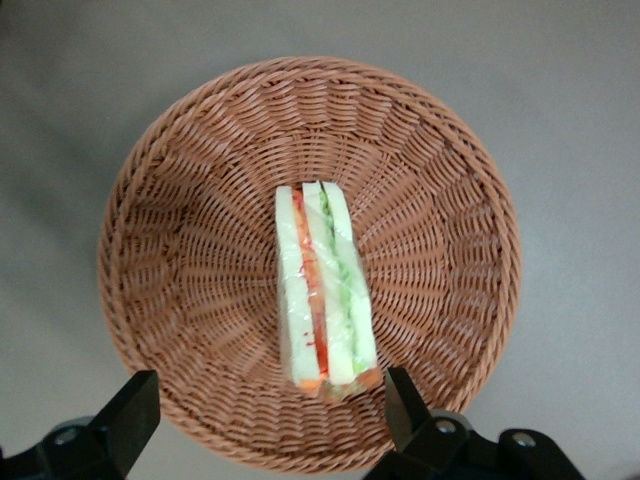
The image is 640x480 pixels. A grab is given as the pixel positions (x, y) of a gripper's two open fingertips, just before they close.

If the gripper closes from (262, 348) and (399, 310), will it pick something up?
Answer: Yes

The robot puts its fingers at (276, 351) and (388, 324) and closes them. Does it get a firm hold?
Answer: Yes

